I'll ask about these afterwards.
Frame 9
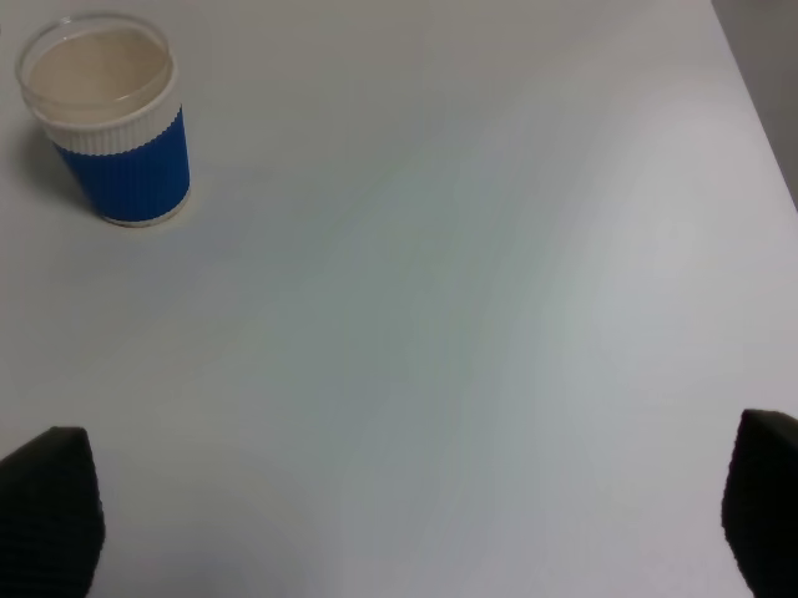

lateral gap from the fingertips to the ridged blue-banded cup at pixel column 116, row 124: left 13.8cm
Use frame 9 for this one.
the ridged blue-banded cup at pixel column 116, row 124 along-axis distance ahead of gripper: 27.1cm
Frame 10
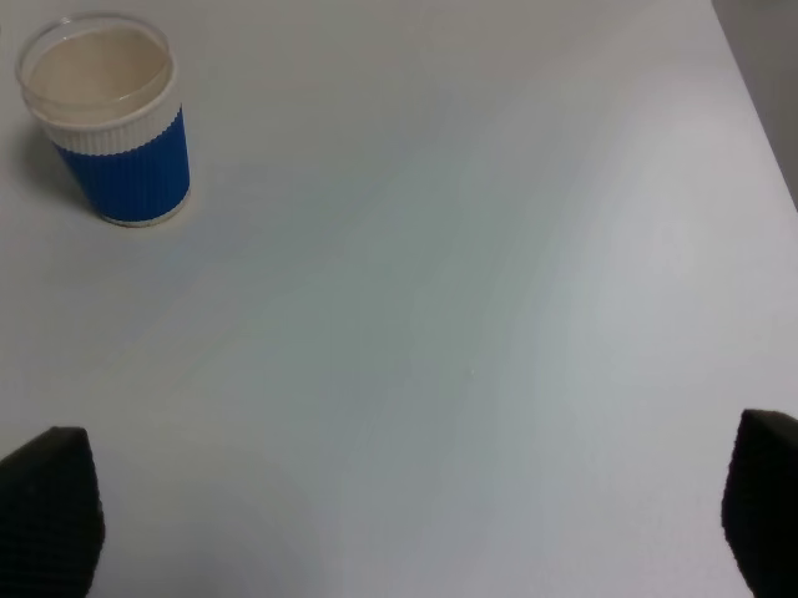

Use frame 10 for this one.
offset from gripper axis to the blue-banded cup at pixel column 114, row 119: left 13.9cm, up 1.7cm
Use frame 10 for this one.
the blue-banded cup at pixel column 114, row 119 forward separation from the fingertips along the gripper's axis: 27.0cm
